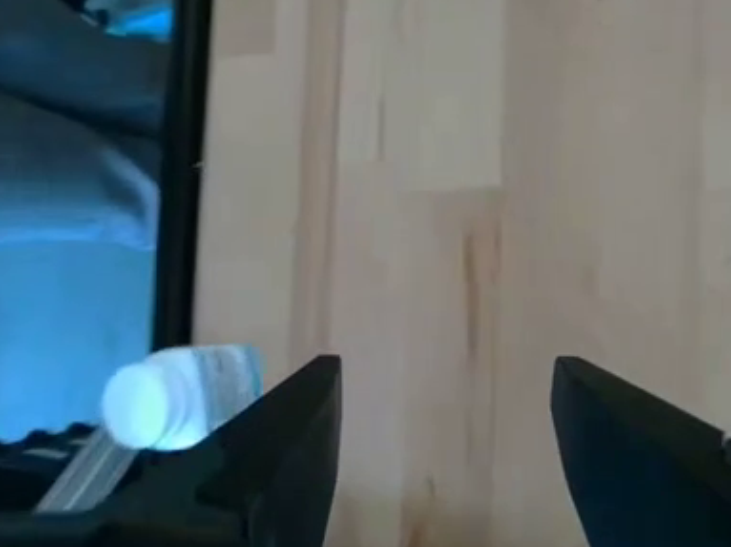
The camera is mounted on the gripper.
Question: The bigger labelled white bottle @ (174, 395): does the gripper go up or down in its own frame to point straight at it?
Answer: down

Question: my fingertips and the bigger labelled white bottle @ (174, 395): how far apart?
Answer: 21.4 centimetres

